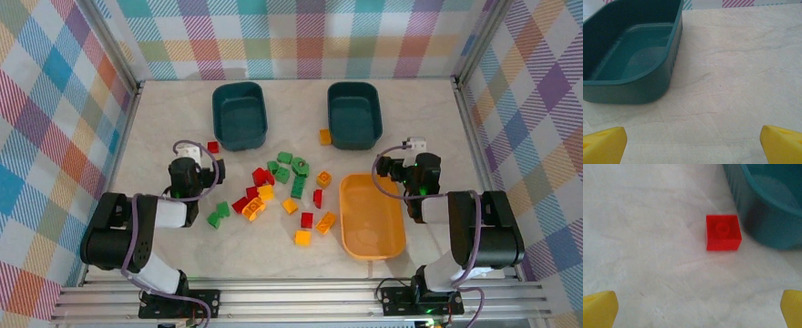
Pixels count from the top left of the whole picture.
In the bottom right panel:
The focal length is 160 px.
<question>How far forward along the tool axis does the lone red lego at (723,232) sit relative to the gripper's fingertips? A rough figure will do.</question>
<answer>around 0.07 metres</answer>
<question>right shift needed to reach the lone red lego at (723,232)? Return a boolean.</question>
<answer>true</answer>
